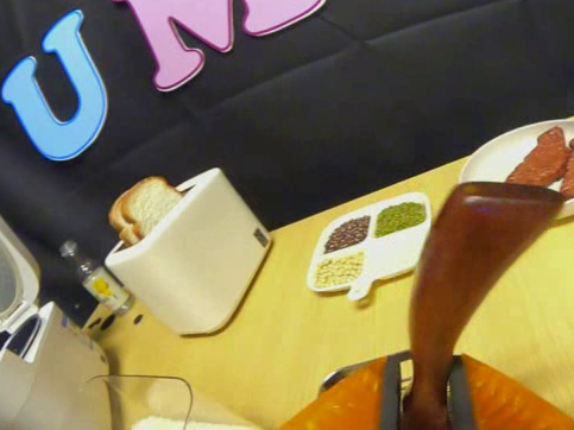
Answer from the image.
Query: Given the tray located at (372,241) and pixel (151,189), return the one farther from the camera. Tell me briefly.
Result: Pixel (151,189), I'd say.
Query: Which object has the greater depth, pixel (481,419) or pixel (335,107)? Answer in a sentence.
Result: Pixel (335,107) is farther.
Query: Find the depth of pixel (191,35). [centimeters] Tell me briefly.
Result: Close to 60.8 cm.
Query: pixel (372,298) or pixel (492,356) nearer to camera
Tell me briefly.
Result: Going with pixel (492,356).
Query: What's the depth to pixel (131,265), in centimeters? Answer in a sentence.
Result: I'd say 43.9 cm.
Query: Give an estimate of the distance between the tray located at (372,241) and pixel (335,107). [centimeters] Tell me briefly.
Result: Best guess: 30.9 cm.
